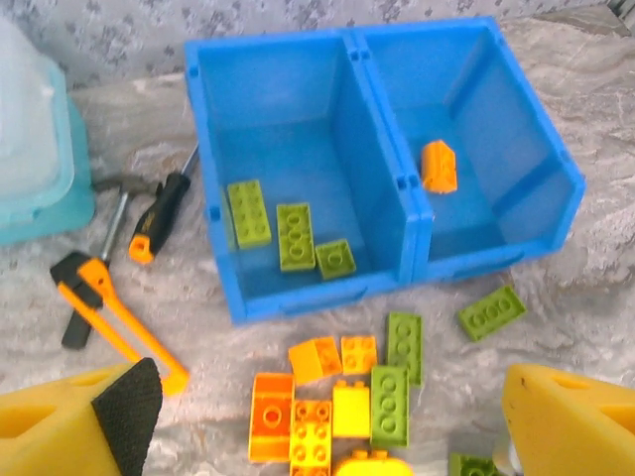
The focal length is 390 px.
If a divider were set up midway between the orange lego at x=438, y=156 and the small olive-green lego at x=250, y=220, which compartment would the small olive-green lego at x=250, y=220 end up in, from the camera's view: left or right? left
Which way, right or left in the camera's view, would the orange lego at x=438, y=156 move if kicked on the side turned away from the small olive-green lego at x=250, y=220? left
